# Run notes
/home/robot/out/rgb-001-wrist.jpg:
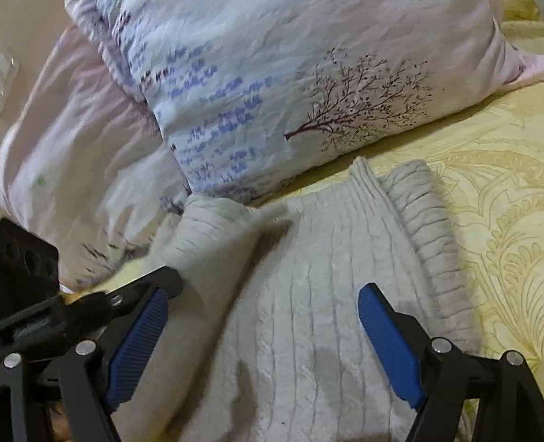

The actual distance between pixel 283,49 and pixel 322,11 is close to 4.6cm.
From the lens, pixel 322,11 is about 17.3cm away.
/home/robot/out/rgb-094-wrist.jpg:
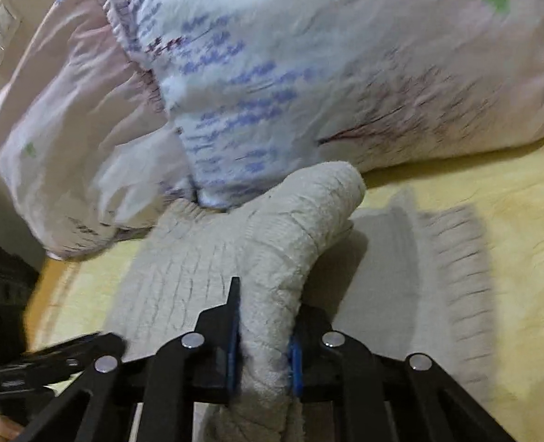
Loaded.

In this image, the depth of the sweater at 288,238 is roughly 10.7cm.
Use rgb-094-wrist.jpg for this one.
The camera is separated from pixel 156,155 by 29.2cm.
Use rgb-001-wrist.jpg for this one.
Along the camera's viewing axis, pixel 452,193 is 17.9cm out.
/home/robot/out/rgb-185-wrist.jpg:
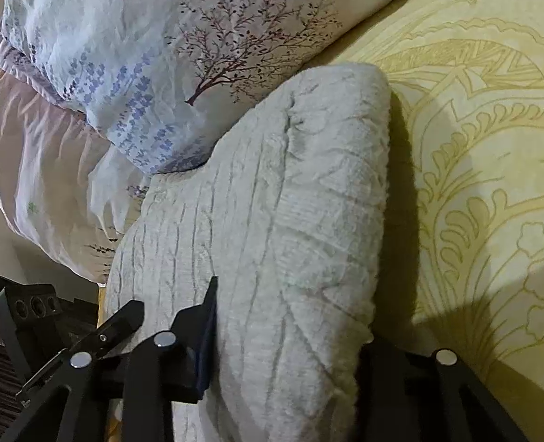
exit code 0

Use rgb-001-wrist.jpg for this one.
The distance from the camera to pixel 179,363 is 15.0cm.
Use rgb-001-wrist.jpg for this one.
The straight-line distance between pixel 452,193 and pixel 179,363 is 21.8cm.
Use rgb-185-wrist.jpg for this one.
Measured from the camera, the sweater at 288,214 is 9.6cm away.
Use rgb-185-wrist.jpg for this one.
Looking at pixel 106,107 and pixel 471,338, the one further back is pixel 106,107.
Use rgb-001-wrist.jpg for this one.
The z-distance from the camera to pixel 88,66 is 26.6cm.
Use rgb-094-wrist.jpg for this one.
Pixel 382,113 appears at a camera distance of 17.4cm.
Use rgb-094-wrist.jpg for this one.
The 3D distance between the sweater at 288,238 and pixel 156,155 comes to 24.2cm.
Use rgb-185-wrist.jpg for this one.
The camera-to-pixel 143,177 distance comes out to 34.2cm.
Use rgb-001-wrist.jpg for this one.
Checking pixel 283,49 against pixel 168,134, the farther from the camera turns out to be pixel 168,134.
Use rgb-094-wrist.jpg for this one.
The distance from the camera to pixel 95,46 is 21.9cm.
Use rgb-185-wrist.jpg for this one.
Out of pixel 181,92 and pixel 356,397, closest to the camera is pixel 356,397.
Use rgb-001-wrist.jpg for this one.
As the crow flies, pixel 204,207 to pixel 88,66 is 25.7cm.
